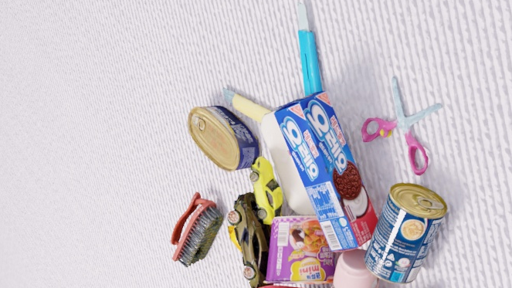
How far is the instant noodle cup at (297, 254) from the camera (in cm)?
104.2
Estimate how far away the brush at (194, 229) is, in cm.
128.2
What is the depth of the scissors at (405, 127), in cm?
90.9
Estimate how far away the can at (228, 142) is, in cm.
116.9
